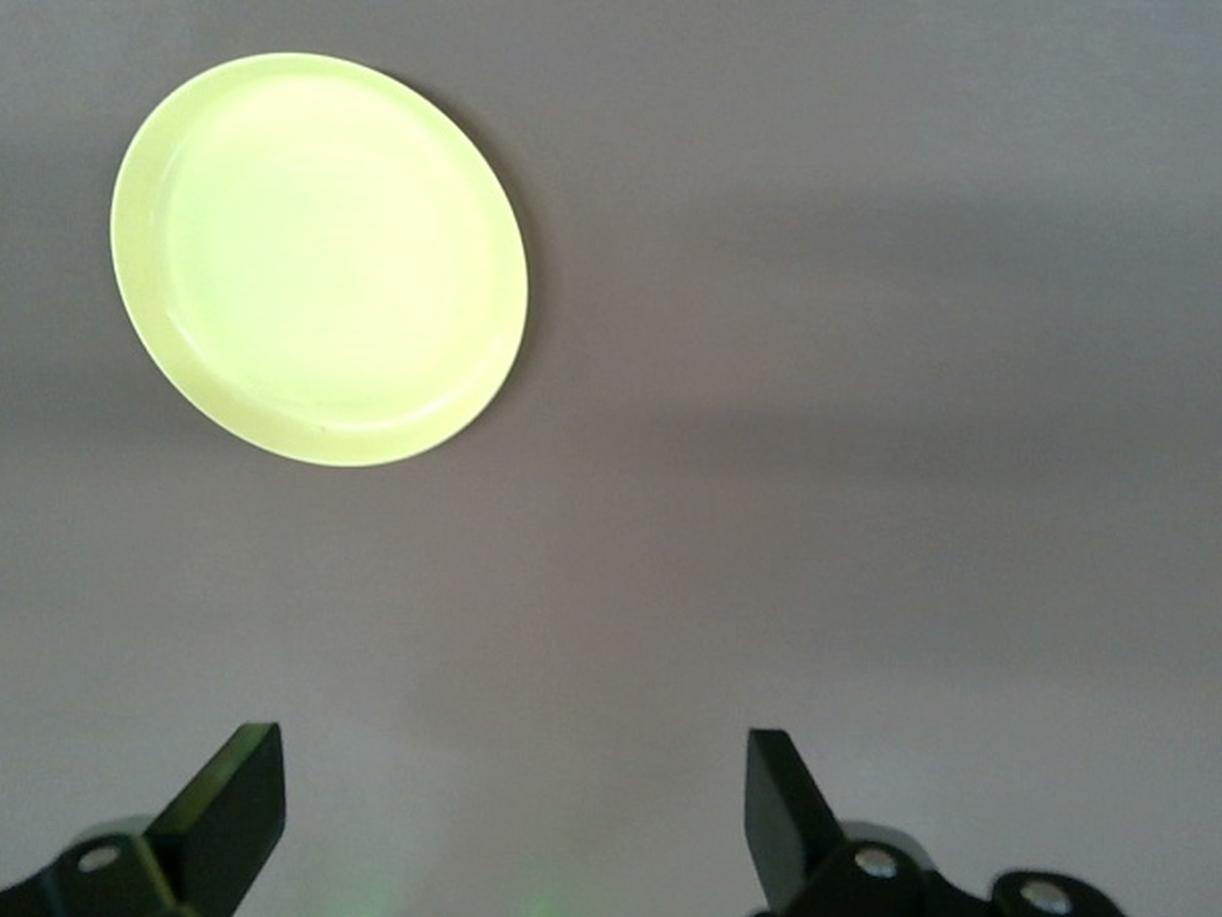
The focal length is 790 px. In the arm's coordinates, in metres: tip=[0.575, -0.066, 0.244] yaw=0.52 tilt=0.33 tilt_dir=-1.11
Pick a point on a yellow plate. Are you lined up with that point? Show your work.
Yellow plate: at (322, 257)
Going straight down, the gripper lands at: (558, 364)
Error right in the image ~ -0.108 m
Error up in the image ~ 0.054 m
Image right, in the arm's axes = (cos(yaw), sin(yaw)) = (cos(0.52), sin(0.52)) = (0.868, 0.497)
Image up, in the arm's axes = (-sin(yaw), cos(yaw)) = (-0.497, 0.868)
Move = error right * image right + error up * image up = -0.108 * (0.868, 0.497) + 0.054 * (-0.497, 0.868) = (-0.121, -0.007) m
Goal = tip + move = (0.575, -0.066) + (-0.121, -0.007) = (0.454, -0.073) m
Distance to move = sqrt((-0.121)**2 + (-0.007)**2) = 0.121 m
Lined up (within 0.02 m)? 0.121 >= 0.02, so no
